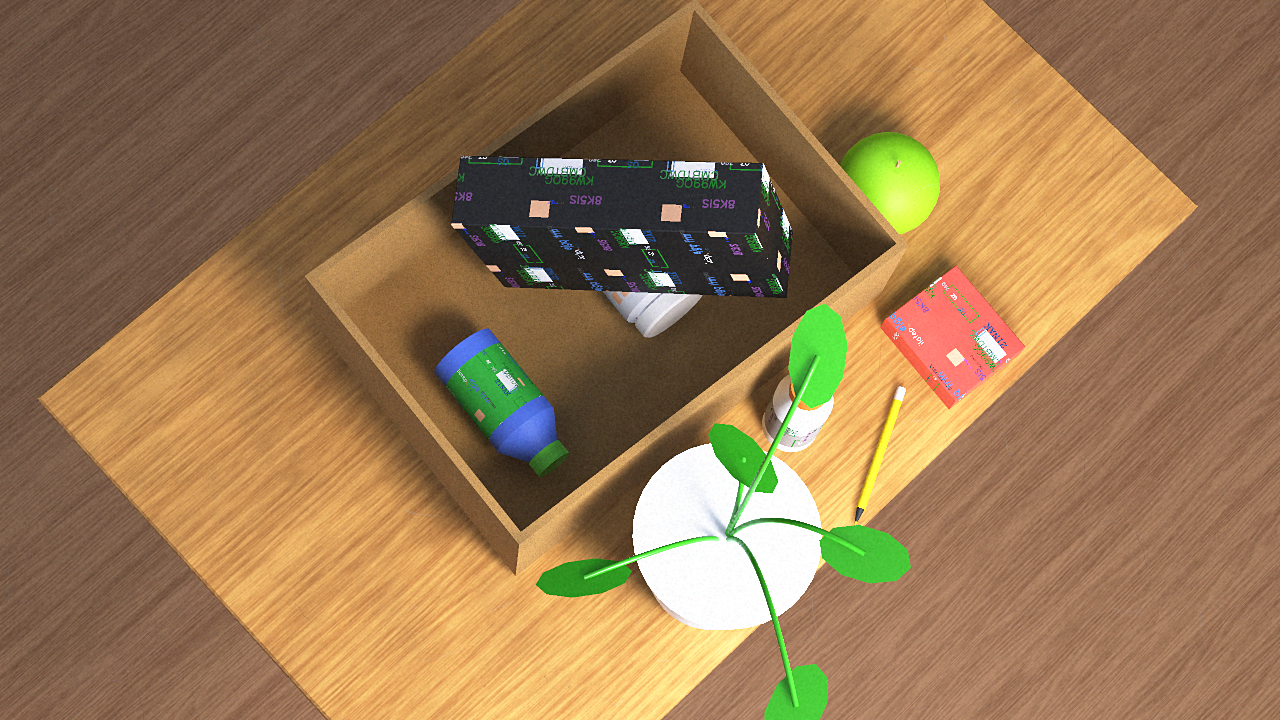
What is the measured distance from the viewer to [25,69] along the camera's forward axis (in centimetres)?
278.6

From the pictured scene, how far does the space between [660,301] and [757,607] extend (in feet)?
0.874

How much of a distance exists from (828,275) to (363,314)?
38.0cm

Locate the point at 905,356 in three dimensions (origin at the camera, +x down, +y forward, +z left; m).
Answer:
(-0.003, 1.772, -0.216)

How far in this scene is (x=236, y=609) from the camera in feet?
5.494

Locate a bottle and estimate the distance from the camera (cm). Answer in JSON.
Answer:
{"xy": [502, 401], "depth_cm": 167.8}

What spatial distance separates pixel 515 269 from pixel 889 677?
114.0cm

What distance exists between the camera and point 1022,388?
276.6 cm

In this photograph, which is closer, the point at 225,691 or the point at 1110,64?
the point at 225,691

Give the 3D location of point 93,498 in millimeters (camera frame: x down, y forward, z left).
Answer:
(168, 2635, 661)

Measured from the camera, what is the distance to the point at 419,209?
1662 millimetres

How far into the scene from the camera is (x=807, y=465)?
1.742 meters

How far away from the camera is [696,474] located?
5.261 feet

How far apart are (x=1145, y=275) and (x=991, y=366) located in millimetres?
1141

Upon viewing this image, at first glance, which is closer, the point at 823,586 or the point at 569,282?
the point at 569,282

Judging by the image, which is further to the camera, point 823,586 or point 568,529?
point 823,586

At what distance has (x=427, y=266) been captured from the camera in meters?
1.763

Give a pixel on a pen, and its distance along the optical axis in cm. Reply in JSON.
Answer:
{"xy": [879, 452], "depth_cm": 174.2}

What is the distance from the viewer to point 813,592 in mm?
2670
